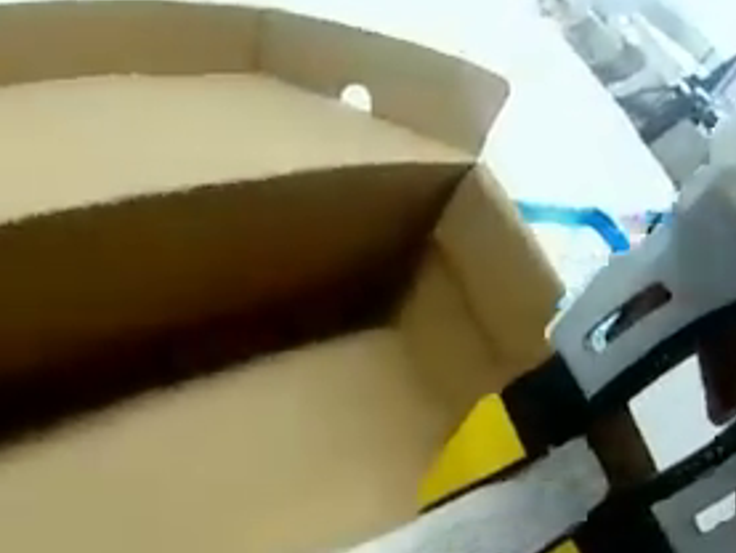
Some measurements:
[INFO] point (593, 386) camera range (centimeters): 13.8
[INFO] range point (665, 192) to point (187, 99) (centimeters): 66.0
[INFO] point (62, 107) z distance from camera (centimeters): 18.2
